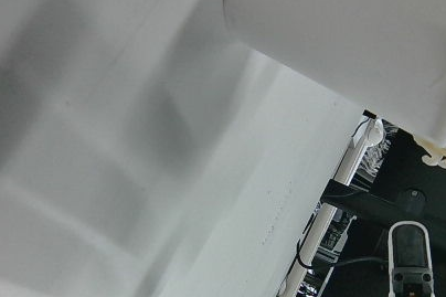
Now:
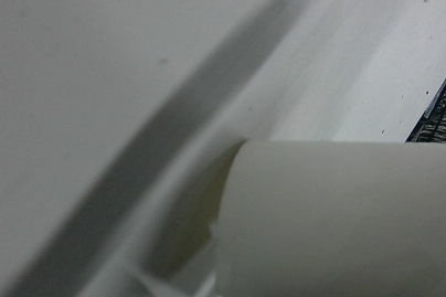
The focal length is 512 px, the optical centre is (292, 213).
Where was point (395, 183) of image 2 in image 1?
out of view
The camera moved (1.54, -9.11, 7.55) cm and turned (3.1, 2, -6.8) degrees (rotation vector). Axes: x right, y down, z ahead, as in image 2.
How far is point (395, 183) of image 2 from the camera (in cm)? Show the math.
In image 1: out of view, so can't triangulate
Estimated depth ~ 13.0 cm
